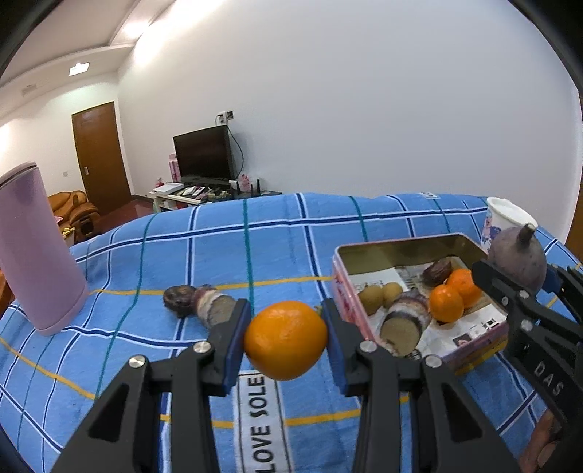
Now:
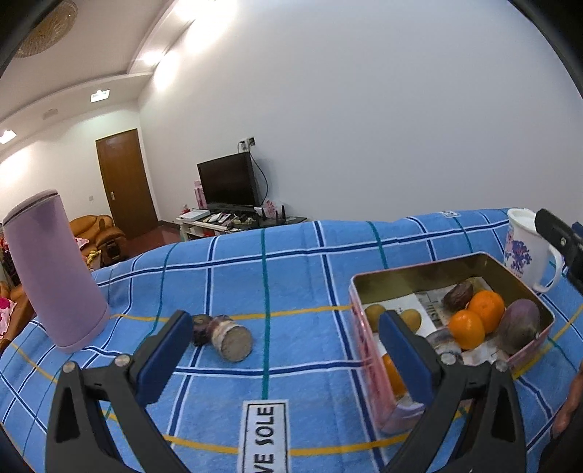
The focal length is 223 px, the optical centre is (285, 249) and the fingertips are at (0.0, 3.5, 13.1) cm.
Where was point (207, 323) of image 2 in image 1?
[191, 293]
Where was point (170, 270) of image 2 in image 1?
[150, 241]
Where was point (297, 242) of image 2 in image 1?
[279, 213]
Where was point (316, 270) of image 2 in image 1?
[298, 240]
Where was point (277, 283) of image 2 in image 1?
[260, 252]
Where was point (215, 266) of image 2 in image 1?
[196, 236]
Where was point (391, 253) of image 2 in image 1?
[372, 227]
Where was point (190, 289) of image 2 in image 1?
[171, 260]
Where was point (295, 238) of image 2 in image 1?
[278, 208]
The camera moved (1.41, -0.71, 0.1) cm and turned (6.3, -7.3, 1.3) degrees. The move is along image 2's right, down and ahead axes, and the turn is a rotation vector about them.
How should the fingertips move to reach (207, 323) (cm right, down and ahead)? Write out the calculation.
Match in image 1: (191, 293)
Lens distortion: small
Corrected for the turn = (191, 293) rotated by (-6.3, 7.3, -1.3) degrees = (222, 318)
Shift in x = 222 - 207 = 15 px
Pixels from centre = 222 - 285 = -63 px
Depth = (focal length × move right - pixels from centre × move ahead) / shift = (223 × 1.41 - (-63) × 0.1) / 15 = (314.43 - (-6.3)) / 15 = 320.73 / 15 = 21.4 cm
Right of the camera ≈ -8.2 cm
Down from the camera ≈ 7.7 cm
Offset = (right, down, depth) - fingertips = (-8.2, 7.7, 21.4) - (0.0, 3.5, 13.1) = (-8.2, 4.2, 8.3) cm
Is that point where the fingertips would close? no
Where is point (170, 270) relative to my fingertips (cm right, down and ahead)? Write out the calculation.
Match in image 1: (150, 241)
Lens distortion: too large to triangulate
Depth by eye ≈ 30.3 cm
Right of the camera ≈ -17.3 cm
Down from the camera ≈ 3.3 cm
Offset = (right, down, depth) - fingertips = (-17.3, 3.3, 30.3) - (0.0, 3.5, 13.1) = (-17.3, -0.2, 17.2) cm
Is that point where the fingertips would close? no
